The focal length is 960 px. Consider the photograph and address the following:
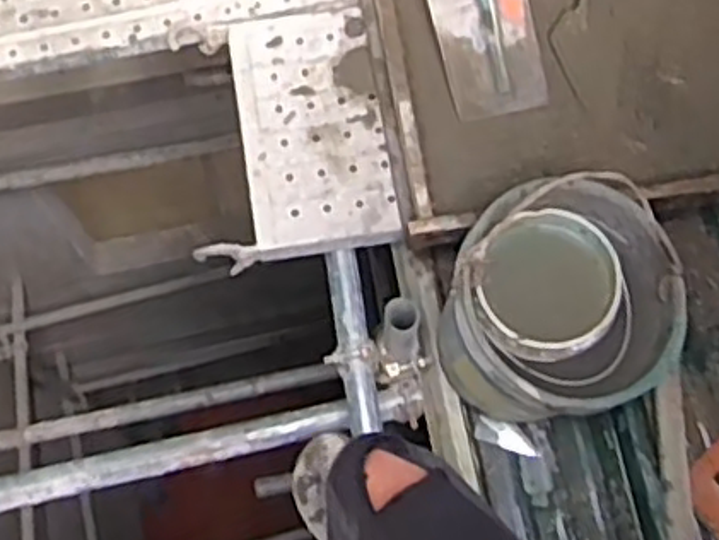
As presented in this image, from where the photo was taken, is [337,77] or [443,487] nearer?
[443,487]

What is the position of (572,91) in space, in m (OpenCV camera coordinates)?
(0.350, -0.293, 1.537)

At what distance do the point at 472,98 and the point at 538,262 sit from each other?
322 millimetres

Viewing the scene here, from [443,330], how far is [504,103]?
37.9cm

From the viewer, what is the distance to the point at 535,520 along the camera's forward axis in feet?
4.964

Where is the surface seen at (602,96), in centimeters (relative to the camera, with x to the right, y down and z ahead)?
(39.9, -28.6, 154.1)

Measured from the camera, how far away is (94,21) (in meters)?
1.625

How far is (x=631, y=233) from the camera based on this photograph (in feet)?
4.361

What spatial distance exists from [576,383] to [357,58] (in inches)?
25.39

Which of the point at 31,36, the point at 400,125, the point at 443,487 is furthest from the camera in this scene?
the point at 31,36

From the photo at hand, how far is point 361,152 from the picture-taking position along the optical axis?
1533mm

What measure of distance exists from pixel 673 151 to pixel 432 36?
439 mm

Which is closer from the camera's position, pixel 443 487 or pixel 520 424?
pixel 443 487

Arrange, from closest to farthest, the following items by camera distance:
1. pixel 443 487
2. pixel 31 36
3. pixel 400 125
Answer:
pixel 443 487 → pixel 400 125 → pixel 31 36

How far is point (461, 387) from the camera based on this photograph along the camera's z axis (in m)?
1.539

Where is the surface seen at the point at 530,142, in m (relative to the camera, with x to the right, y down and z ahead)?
(0.275, -0.205, 1.517)

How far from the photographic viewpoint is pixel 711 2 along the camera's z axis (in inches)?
61.44

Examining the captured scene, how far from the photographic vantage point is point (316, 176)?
152.4 centimetres

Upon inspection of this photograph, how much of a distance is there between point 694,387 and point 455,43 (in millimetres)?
695

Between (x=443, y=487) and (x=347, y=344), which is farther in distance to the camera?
(x=347, y=344)

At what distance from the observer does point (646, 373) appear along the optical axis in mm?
1302

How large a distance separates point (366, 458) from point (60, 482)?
0.797 meters

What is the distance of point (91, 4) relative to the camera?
1.632 m
